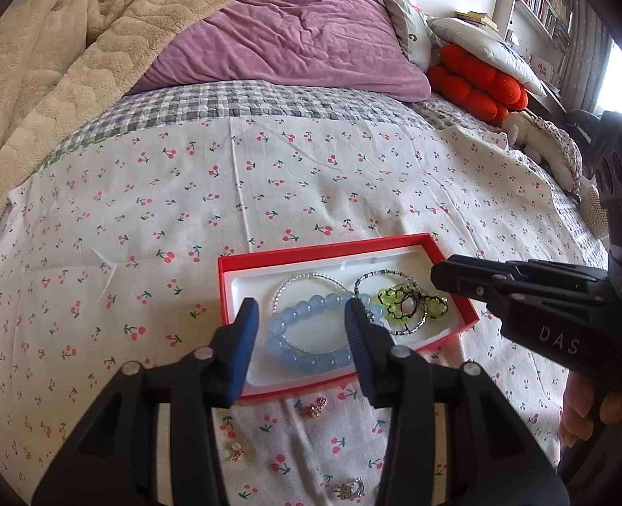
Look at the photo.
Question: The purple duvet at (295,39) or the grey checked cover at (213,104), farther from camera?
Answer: the purple duvet

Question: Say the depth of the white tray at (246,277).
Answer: 17 centimeters

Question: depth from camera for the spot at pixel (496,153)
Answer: 36 centimeters

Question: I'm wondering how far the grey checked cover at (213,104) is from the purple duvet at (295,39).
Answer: 31 centimeters

